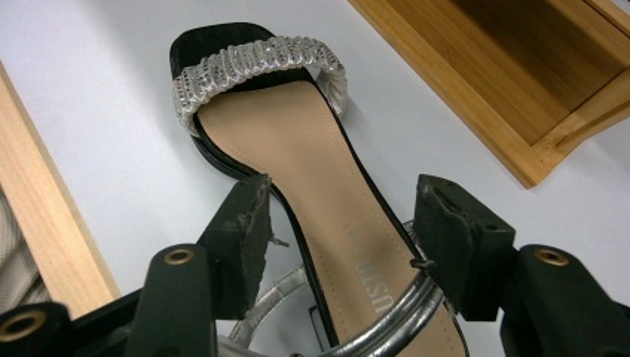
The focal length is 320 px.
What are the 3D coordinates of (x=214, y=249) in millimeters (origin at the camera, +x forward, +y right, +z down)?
(71, -22, 16)

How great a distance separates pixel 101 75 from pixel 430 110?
0.226 m

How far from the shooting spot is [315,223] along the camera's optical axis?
15.1 centimetres

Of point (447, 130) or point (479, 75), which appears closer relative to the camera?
point (447, 130)

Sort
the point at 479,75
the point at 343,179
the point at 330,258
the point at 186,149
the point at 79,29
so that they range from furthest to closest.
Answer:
the point at 479,75
the point at 79,29
the point at 186,149
the point at 343,179
the point at 330,258

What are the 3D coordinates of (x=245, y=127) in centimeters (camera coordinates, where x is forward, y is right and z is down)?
(19.1, -4.0, -3.0)

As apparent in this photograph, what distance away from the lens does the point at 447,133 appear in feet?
0.758

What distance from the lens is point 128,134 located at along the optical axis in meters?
0.196

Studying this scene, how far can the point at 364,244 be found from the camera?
0.145 m

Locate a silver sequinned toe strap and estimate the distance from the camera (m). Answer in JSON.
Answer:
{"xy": [256, 63], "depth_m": 0.169}

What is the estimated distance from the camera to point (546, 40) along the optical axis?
28.3 cm

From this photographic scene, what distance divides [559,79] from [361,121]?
0.590 ft

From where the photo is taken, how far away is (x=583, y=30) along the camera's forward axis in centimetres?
29.7

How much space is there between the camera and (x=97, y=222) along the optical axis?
0.174 metres

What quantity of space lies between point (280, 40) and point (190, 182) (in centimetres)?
9.5

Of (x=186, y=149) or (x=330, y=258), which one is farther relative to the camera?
(x=186, y=149)

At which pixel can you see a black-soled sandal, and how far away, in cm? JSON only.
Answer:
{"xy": [297, 134], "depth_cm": 19.0}

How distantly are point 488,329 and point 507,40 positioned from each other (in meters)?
0.234

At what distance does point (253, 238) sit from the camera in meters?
0.078
